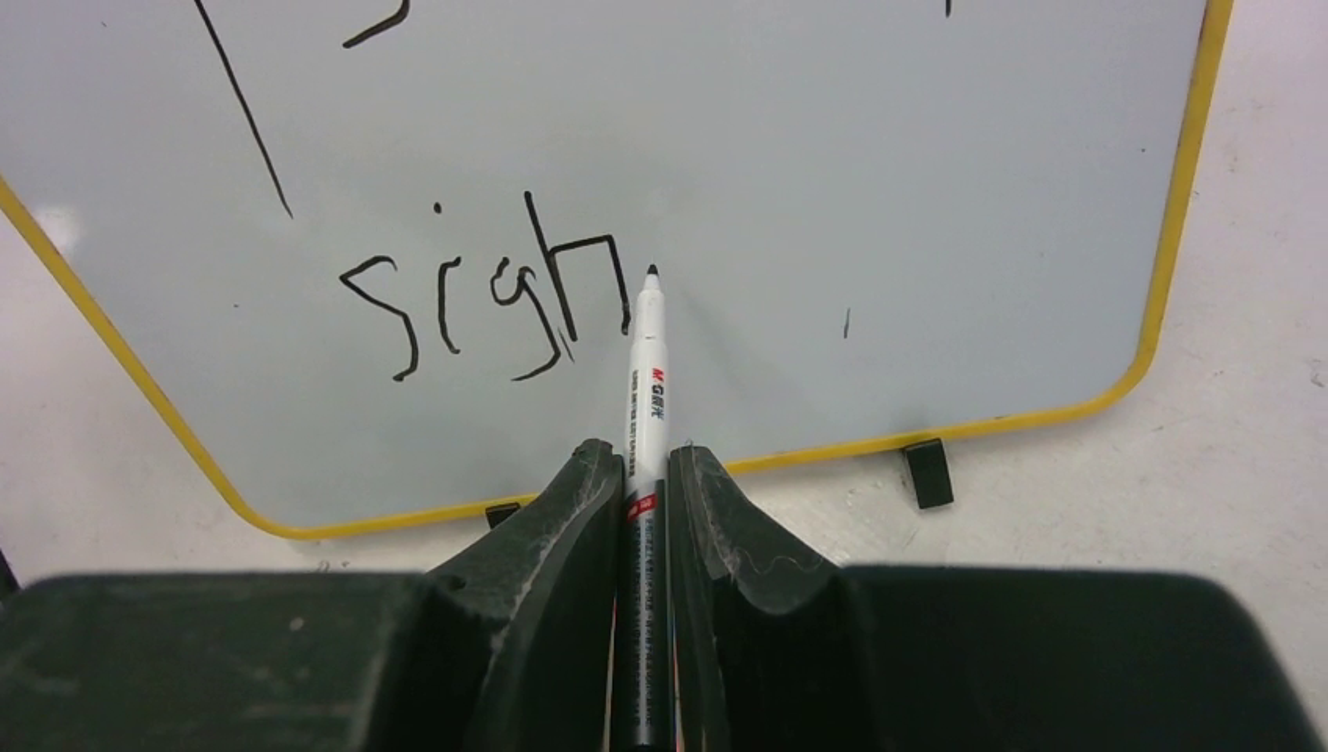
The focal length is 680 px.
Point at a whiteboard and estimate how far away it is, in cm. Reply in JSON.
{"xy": [306, 173], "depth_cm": 20.0}
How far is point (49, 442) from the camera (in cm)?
35.6
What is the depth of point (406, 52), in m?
0.182
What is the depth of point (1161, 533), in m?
0.243
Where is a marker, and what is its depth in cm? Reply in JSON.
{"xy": [642, 646], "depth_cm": 10.4}
